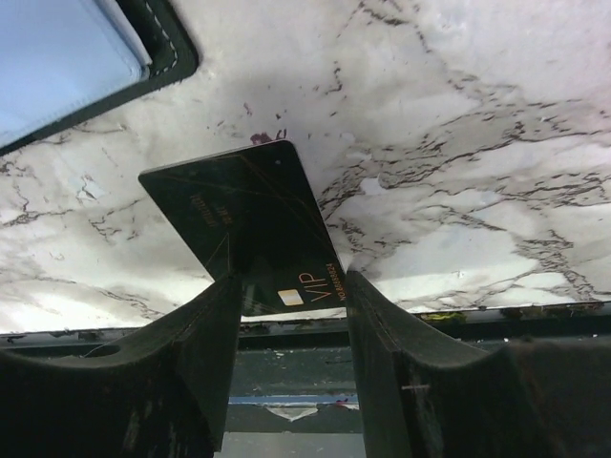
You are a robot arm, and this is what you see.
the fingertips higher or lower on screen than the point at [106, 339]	higher
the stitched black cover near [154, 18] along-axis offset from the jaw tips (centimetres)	0.8
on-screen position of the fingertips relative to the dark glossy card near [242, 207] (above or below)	below
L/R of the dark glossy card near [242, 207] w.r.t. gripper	left
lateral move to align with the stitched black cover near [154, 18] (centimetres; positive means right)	-2.8
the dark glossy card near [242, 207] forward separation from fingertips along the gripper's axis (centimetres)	0.7
